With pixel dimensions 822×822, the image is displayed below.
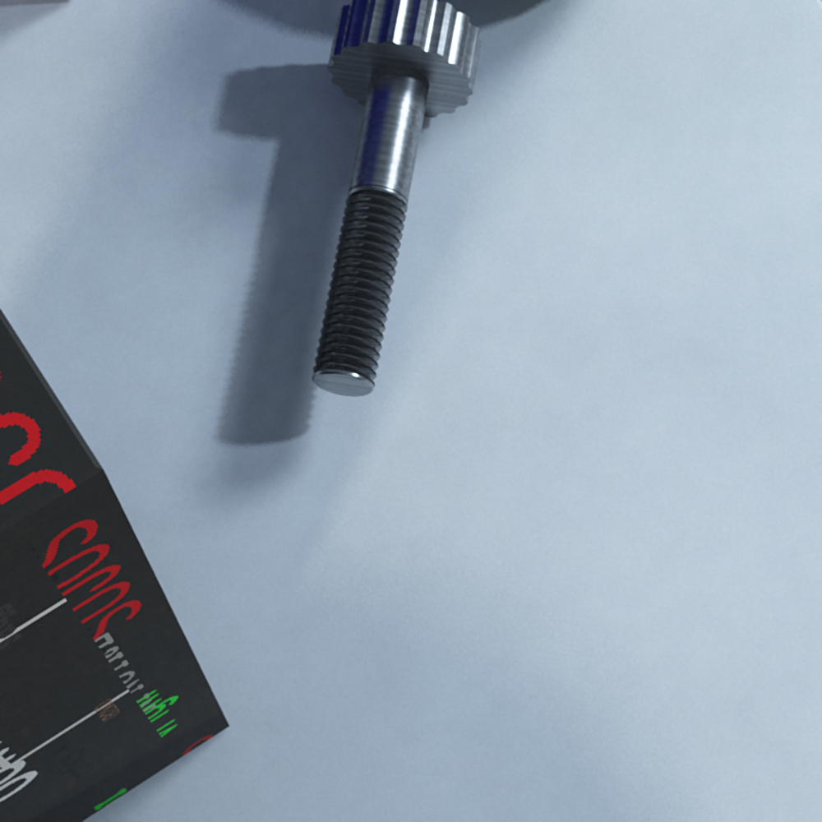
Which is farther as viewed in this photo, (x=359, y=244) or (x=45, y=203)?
(x=45, y=203)

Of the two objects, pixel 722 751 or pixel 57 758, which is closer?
pixel 57 758

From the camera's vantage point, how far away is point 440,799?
1.484 ft

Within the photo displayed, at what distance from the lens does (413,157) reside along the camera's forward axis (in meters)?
0.486

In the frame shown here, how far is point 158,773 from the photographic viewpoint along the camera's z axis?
1.491ft

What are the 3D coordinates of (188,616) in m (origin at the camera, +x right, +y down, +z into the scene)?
(-0.055, 0.051, 0.467)

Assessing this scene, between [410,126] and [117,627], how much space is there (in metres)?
0.192

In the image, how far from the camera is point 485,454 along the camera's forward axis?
18.96 inches

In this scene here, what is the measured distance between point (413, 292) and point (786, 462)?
105 millimetres

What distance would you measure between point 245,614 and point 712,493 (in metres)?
0.120

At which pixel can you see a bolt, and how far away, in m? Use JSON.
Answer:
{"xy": [396, 92], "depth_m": 0.486}

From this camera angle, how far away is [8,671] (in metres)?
0.323

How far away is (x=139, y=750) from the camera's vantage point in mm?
425

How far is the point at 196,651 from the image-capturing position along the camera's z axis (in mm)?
465

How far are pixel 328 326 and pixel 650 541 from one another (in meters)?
0.096

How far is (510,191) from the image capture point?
507 millimetres

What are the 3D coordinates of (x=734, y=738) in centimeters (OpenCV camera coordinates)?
(7.8, 7.9, 45.7)
